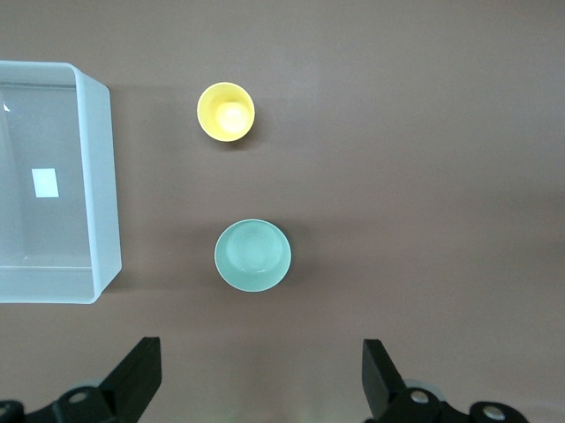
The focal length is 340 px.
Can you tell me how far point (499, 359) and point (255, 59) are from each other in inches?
27.18

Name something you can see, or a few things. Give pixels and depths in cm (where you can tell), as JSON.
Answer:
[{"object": "pale green bowl", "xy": [252, 256], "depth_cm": 57.6}, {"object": "yellow cup", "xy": [226, 112], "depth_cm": 52.9}, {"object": "clear plastic bin", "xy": [103, 176]}]

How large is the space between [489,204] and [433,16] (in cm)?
31.5

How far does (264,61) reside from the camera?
519 millimetres

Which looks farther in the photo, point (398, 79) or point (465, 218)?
point (465, 218)

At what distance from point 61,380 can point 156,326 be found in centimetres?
21.0

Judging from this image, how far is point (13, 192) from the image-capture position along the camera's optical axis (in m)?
0.55

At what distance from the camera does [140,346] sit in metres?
0.14

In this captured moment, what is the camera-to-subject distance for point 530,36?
52.3 cm

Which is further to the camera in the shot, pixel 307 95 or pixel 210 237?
pixel 210 237

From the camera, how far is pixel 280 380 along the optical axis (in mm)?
635

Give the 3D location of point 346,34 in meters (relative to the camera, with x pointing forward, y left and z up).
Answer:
(0.515, -0.093, 0.274)

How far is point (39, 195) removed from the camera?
55.0cm

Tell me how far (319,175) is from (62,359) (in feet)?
1.85

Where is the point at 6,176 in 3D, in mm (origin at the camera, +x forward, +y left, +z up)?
(541, 444, 62)

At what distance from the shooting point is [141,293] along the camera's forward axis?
0.59 metres

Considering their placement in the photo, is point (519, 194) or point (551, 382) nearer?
point (519, 194)

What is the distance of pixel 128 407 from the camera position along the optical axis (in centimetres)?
11.9
